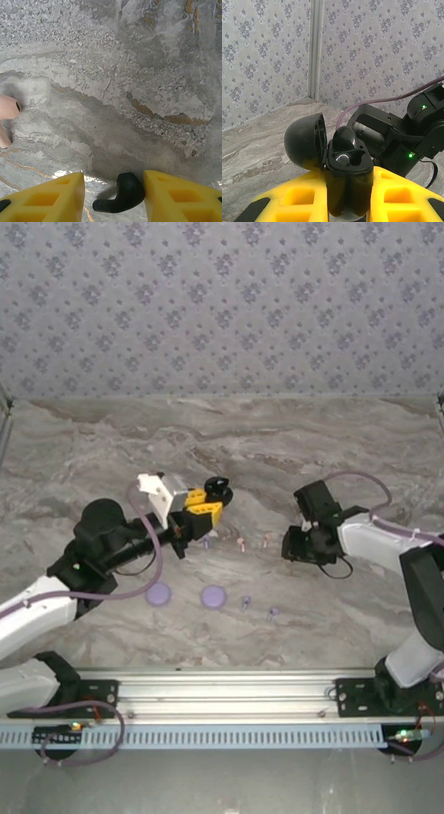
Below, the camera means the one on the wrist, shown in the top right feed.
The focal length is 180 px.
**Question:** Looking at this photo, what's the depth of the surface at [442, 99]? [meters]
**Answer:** 0.230 meters

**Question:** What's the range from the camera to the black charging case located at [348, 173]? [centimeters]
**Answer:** 6.7 centimeters

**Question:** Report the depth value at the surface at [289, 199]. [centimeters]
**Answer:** 6.7 centimeters

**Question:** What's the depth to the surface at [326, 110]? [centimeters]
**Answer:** 77.9 centimeters

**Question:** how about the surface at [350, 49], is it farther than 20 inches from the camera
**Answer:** yes

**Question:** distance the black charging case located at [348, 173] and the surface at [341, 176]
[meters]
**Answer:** 0.003 meters

